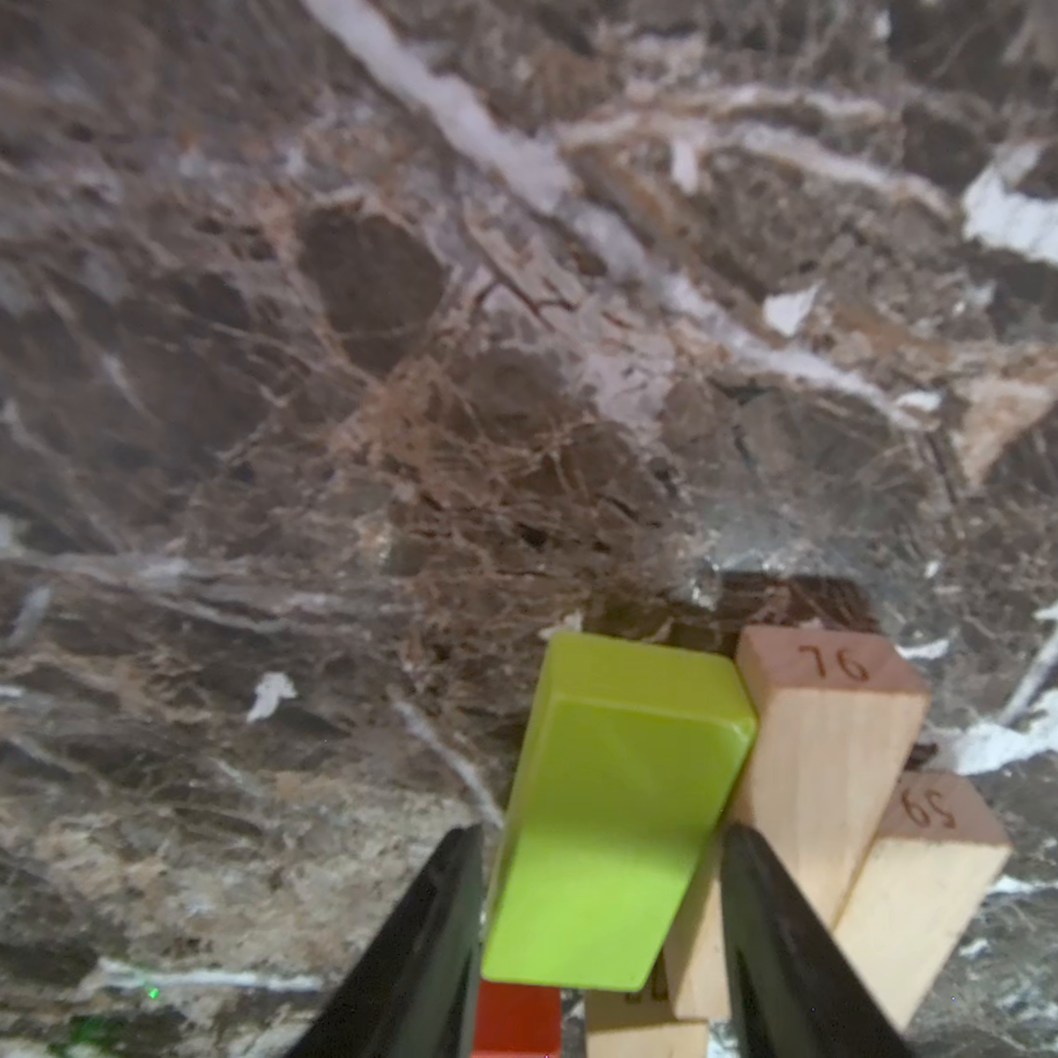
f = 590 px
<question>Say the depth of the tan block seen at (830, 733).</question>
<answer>8.6 cm</answer>
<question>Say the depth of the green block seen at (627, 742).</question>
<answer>8.0 cm</answer>
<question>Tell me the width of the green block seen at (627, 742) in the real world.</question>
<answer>3.0 cm</answer>
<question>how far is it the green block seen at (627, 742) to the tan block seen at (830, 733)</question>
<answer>3.0 cm</answer>
